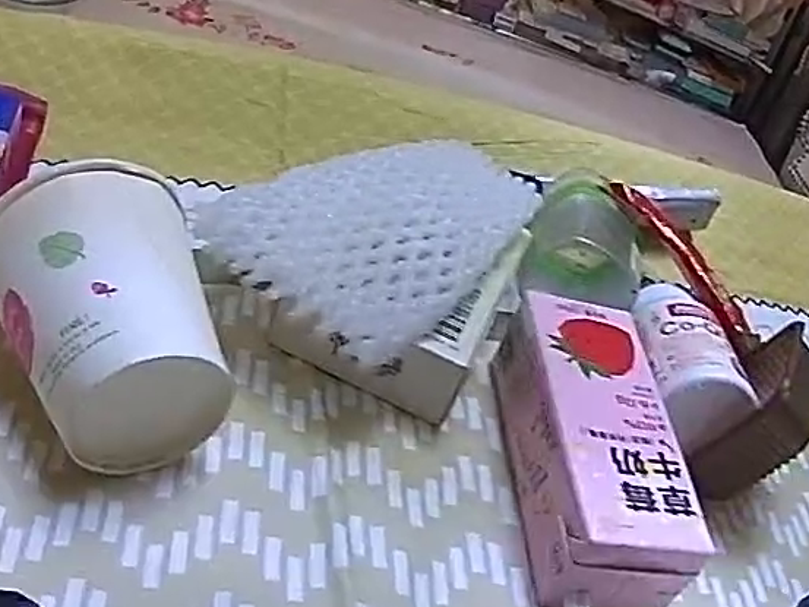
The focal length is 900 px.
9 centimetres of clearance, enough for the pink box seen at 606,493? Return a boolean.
true
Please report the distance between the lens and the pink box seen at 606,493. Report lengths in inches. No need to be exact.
~11 inches
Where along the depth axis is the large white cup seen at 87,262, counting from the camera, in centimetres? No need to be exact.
~26 centimetres
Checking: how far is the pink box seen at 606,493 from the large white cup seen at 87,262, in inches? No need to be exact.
~7 inches
